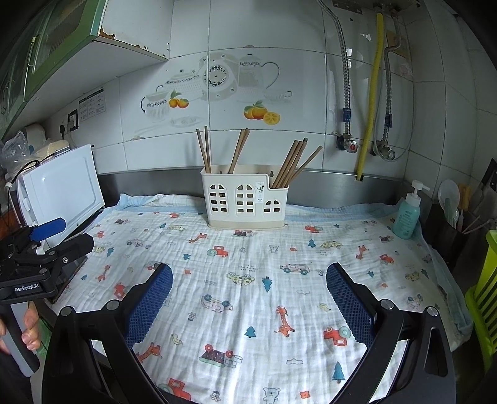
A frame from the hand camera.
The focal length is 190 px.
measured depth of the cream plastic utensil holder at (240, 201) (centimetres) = 43
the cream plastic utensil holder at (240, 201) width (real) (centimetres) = 19
